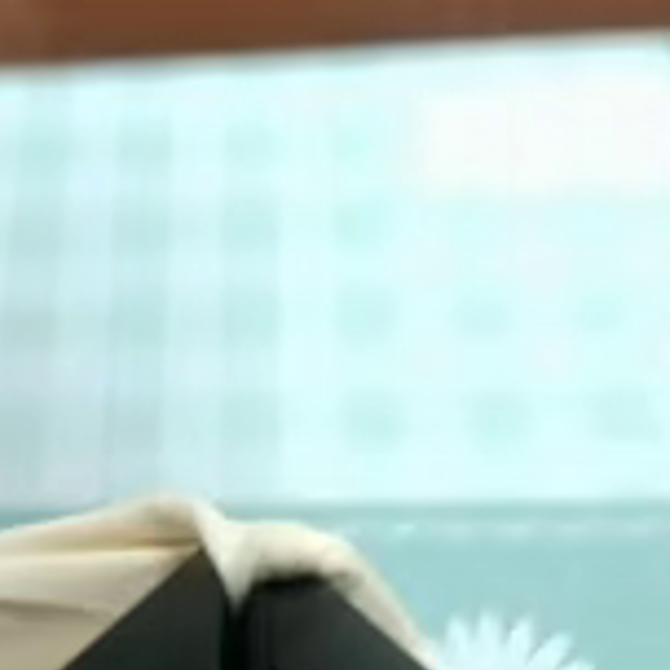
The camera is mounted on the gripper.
Operator: Tell me the depth offset from the surface at (553, 420) to the surface at (390, 55). Give it in inches.
Robot: About 4.4 inches.
